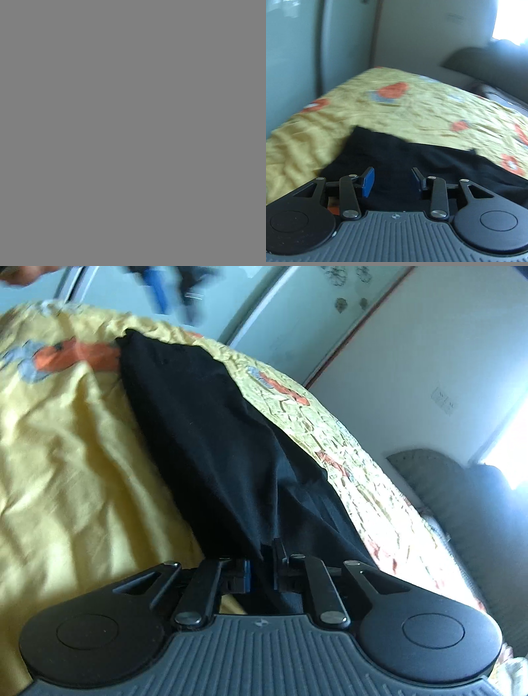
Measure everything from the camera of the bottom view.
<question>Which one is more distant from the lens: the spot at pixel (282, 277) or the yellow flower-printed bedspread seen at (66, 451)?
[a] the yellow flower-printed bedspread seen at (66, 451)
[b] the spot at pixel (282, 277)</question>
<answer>b</answer>
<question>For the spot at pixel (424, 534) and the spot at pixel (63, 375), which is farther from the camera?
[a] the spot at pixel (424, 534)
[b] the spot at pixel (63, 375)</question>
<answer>a</answer>
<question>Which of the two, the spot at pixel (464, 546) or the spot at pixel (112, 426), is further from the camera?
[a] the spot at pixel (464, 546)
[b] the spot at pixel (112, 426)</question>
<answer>a</answer>
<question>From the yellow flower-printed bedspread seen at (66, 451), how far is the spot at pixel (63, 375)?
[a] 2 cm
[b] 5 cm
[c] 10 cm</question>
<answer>c</answer>
